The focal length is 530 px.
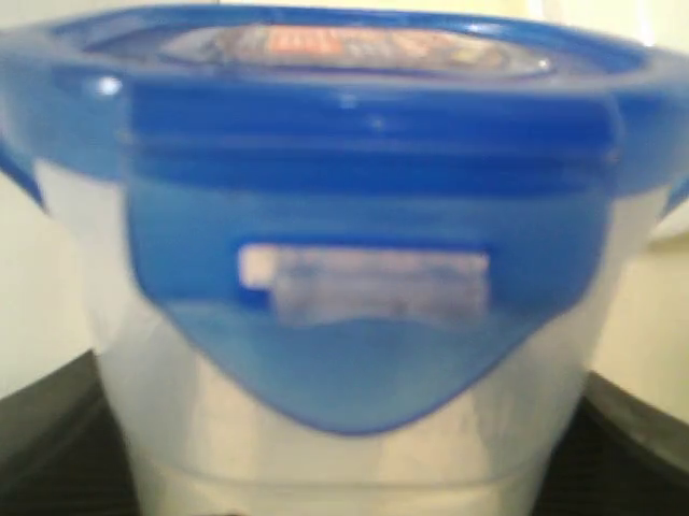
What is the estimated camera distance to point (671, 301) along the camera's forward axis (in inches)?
7.43

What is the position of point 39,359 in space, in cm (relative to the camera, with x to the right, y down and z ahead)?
(-22.3, 9.3, 39.5)

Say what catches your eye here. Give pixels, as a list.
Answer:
- clear container [345,450]
- blue lid [355,162]

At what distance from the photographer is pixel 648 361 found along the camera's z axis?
189 mm

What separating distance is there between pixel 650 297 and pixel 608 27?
122 mm

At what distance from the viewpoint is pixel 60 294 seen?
42.2 cm

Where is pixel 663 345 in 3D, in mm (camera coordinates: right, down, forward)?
(112, 39, 187)

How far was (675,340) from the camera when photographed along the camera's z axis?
0.606 feet

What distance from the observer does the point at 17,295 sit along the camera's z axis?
1.316 ft

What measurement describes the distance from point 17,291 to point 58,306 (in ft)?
0.100

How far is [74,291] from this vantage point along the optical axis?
0.429 metres

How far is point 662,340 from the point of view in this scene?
7.39 inches

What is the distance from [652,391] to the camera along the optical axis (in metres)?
0.185
